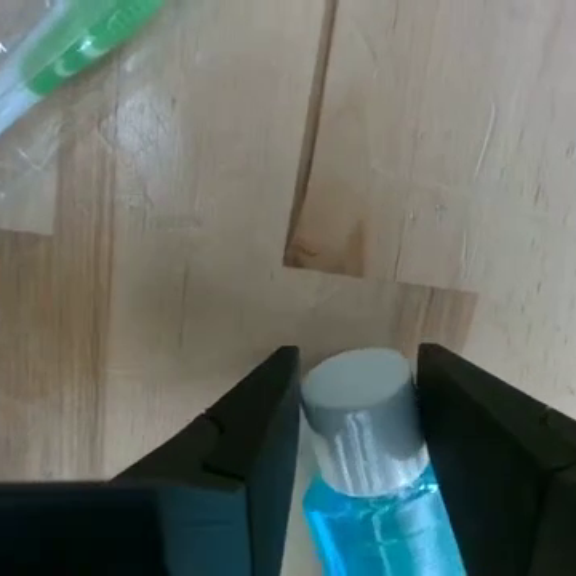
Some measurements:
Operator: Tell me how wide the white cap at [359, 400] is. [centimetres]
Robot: 2.0 centimetres
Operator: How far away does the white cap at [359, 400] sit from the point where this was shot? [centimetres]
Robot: 9.6 centimetres
